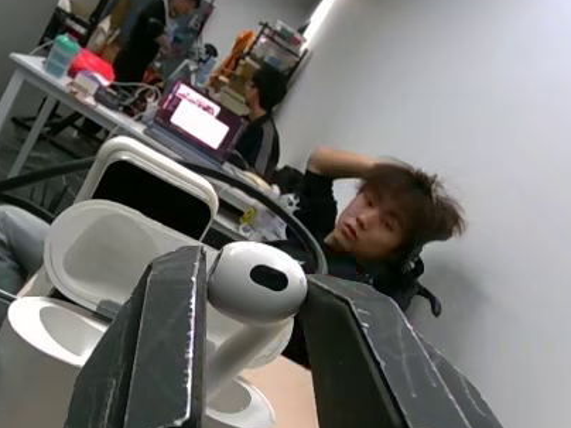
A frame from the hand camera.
<question>Estimate the camera's range to the spot at pixel (365, 380).
1) 68 mm
2) 119 mm</question>
<answer>1) 68 mm</answer>
<question>The earbud at (256, 286) — depth?
1) 55 mm
2) 98 mm</question>
<answer>2) 98 mm</answer>
<question>The spot at pixel (390, 322) — depth?
1) 133 mm
2) 44 mm
3) 76 mm</question>
<answer>3) 76 mm</answer>
<question>Distance between the spot at pixel (382, 341) and the earbud at (256, 286) please
1) 32 mm
2) 18 mm
3) 57 mm
4) 10 mm</question>
<answer>1) 32 mm</answer>
<question>Estimate how far the spot at pixel (365, 380) lies from the spot at pixel (112, 400) in the physical scene.
1) 30 mm
2) 46 mm
3) 13 mm
4) 20 mm</question>
<answer>1) 30 mm</answer>
<question>the depth at the spot at pixel (443, 401)?
1) 43 mm
2) 64 mm</question>
<answer>2) 64 mm</answer>
